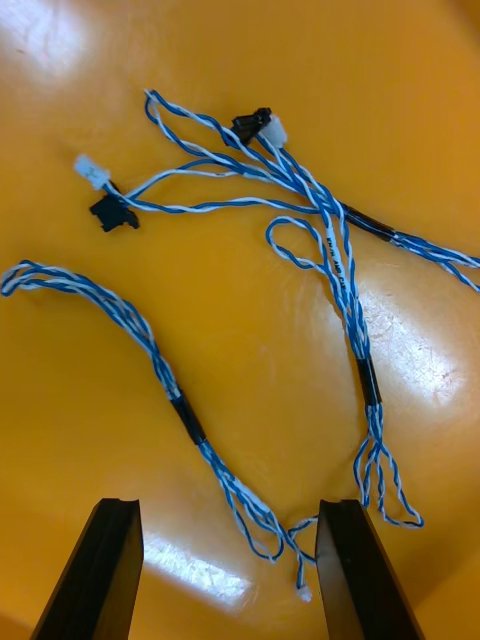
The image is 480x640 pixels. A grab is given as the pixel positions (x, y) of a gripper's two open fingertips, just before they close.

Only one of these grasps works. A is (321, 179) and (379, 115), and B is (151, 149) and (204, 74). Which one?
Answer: B

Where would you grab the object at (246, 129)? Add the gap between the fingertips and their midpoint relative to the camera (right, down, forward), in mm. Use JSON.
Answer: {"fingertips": [[221, 234], [293, 40]], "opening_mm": 58, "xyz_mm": [7, -53, 117]}

